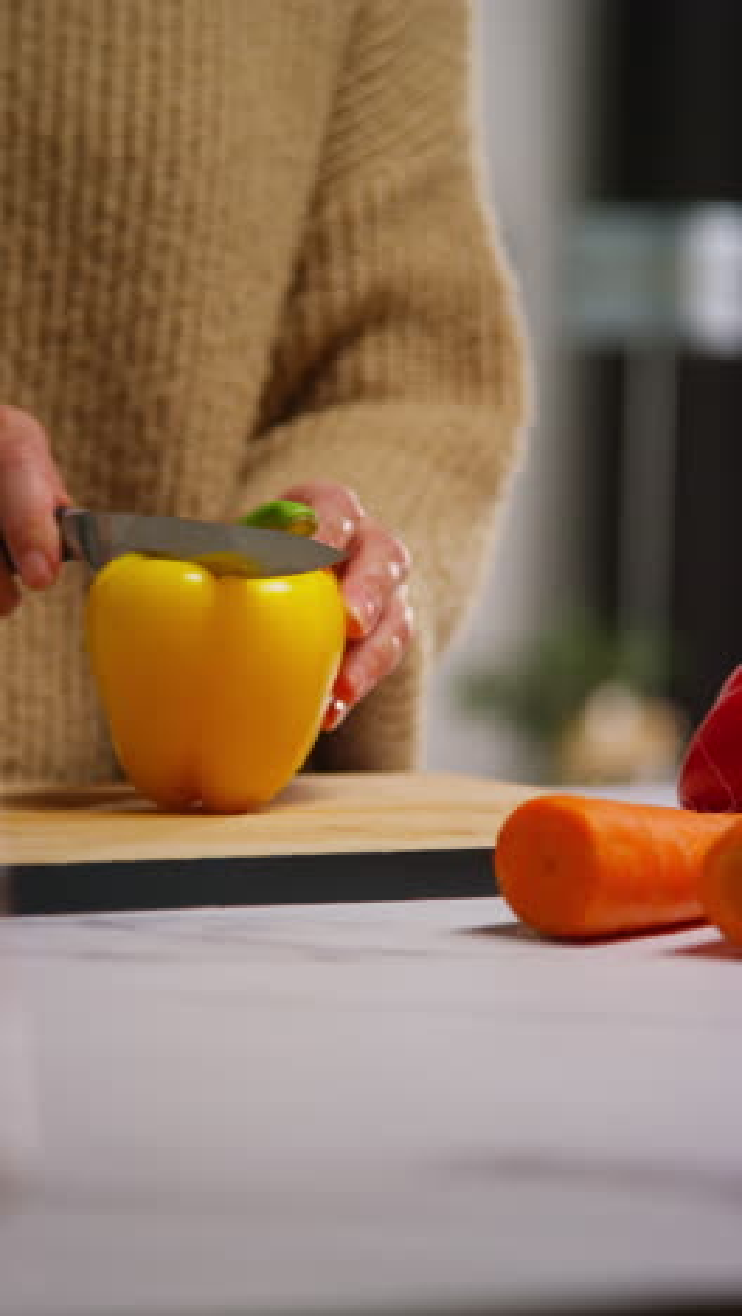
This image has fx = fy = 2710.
the yellow bell pepper at (212, 676) camera depth (centimeters) = 88.5
the surface at (102, 620) distance from lens (centimeters) = 88.7
depth order the surface at (155, 605) vs the surface at (268, 1106) - farther = surface at (155, 605)
the surface at (313, 364) distance from viewpoint (centimeters) = 114.2
real distance the surface at (313, 364) to the yellow bell pepper at (212, 676) (centimeters) = 28.9
